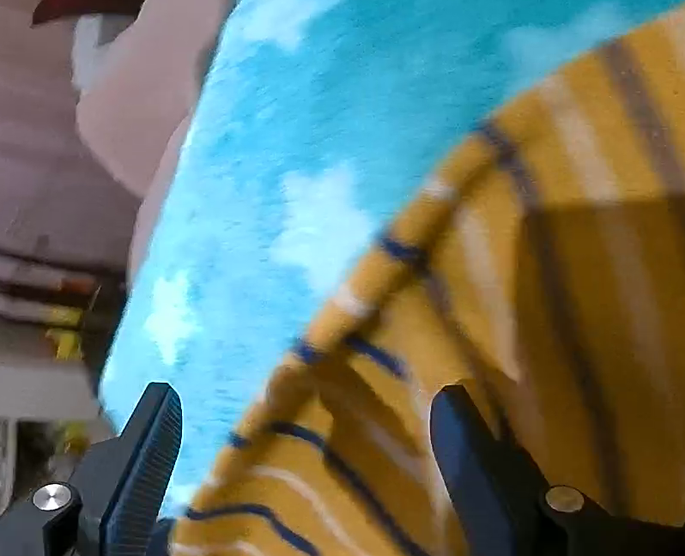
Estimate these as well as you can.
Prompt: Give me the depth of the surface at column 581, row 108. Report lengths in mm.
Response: 118

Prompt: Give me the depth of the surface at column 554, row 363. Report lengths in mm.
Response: 121

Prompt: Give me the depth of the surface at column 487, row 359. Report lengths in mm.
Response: 133

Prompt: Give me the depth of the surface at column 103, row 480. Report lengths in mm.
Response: 80

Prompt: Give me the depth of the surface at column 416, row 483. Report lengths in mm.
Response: 143

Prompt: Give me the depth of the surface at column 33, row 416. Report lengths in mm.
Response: 1634

